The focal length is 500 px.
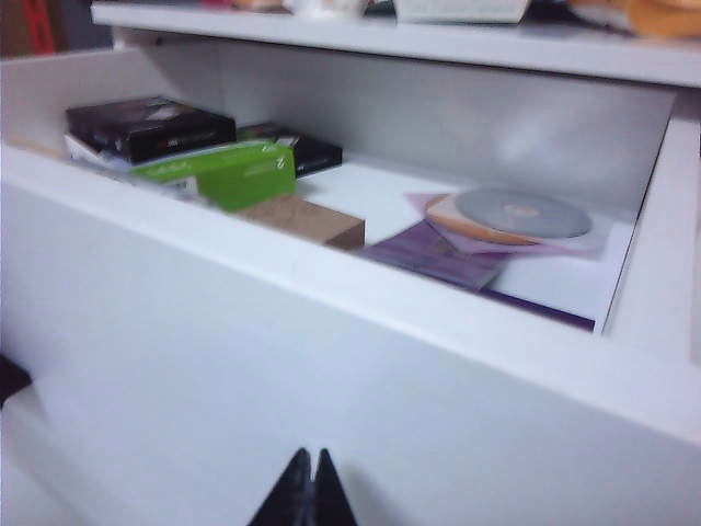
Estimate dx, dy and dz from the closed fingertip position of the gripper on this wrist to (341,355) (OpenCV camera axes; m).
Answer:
(0.006, -0.018, 0.007)

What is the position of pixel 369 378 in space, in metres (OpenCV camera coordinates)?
(0.003, 0.024, 0.101)

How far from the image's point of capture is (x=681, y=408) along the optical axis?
0.077m

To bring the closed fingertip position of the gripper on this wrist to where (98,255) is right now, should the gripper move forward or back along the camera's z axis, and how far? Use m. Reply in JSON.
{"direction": "forward", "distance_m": 0.043}

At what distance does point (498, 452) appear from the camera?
0.298ft

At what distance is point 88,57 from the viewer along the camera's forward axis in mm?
500

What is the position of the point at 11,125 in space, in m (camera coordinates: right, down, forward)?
(-0.317, -0.125, 0.458)

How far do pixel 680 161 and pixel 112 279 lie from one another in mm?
253

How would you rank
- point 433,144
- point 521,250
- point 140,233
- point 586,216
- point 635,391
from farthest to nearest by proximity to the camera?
1. point 433,144
2. point 586,216
3. point 521,250
4. point 140,233
5. point 635,391

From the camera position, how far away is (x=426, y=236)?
387 mm

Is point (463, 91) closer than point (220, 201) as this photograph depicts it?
No

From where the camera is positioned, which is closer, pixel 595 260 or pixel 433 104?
pixel 595 260

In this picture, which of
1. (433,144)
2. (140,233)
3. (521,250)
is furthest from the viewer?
(433,144)

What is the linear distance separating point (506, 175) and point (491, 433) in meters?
0.457

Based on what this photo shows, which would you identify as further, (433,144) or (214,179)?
(433,144)

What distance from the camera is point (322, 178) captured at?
52.4 cm

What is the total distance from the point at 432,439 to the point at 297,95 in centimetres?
56.5

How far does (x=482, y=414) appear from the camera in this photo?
0.295 ft

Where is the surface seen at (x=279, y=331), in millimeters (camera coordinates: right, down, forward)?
(-17, 16, 111)

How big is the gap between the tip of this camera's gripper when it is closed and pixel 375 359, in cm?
2.2

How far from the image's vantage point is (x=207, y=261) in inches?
4.54

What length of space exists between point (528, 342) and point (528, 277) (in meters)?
0.281

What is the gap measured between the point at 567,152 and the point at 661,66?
180mm

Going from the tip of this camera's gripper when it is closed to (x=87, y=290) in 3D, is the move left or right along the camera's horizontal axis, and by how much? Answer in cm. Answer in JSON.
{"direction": "left", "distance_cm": 7.2}

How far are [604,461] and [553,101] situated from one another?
44.8 centimetres

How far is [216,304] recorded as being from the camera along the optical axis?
119 mm

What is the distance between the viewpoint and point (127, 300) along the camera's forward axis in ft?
0.457
